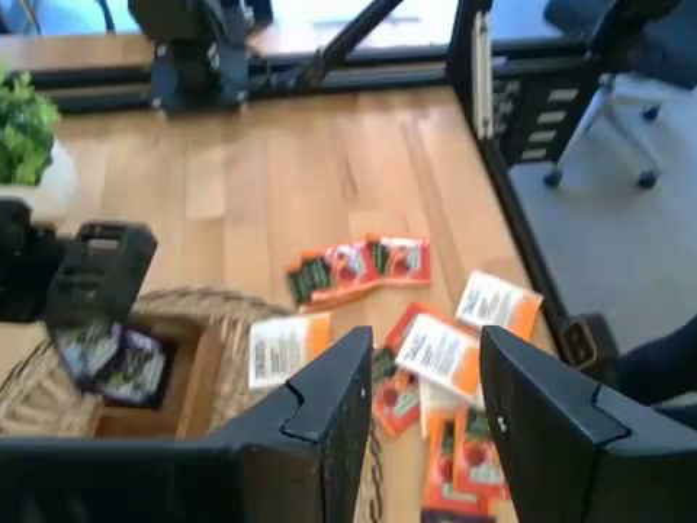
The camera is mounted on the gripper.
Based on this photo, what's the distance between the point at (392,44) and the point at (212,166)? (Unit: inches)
Around 13.0 in.
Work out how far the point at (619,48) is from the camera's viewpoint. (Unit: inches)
Close to 26.3 in.
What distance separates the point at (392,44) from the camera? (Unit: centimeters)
Somewhere near 70.6 cm.
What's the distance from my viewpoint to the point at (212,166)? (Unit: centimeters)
Roughly 60.6 cm.
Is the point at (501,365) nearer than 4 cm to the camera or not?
no
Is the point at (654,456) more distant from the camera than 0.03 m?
yes
